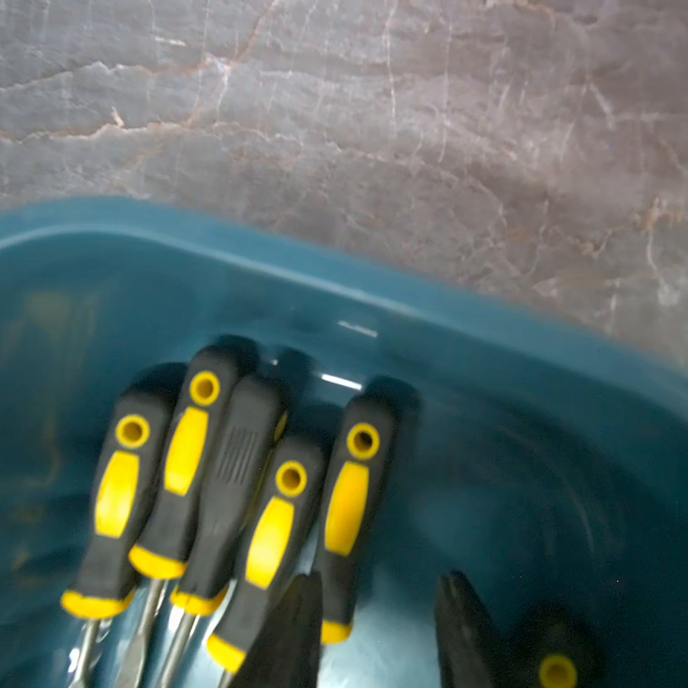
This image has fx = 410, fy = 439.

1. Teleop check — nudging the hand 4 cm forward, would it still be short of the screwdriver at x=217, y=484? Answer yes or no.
No
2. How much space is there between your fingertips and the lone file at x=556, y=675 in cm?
4.4 cm from the fingertips.
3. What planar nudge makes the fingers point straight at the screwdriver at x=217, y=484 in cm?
The move is 4.3 cm left and 1.3 cm up.
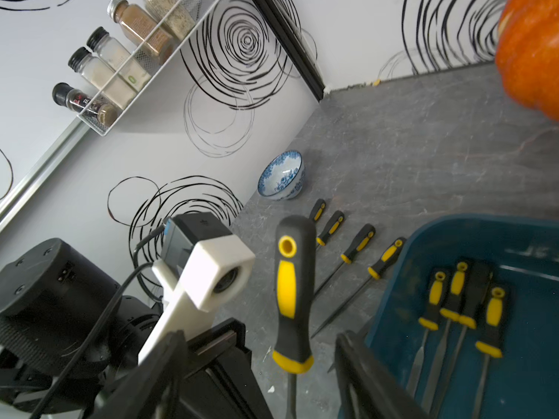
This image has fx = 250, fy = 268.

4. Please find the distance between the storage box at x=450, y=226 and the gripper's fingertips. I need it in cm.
The fingertips are 24.4 cm from the storage box at x=450, y=226.
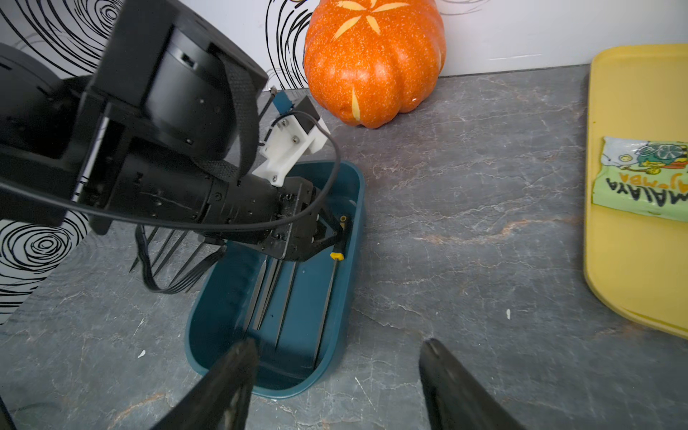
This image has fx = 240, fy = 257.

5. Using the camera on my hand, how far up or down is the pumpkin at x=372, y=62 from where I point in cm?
That's 11.3 cm up, gripper frame.
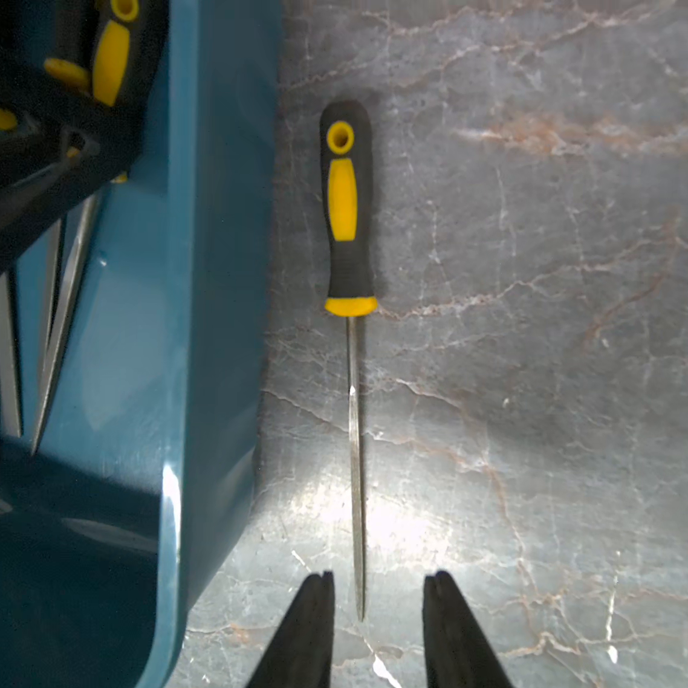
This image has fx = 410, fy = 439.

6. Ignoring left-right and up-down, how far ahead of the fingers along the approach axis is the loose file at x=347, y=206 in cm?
The loose file at x=347, y=206: 7.1 cm.
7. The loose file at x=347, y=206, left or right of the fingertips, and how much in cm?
It's 1.1 cm left.
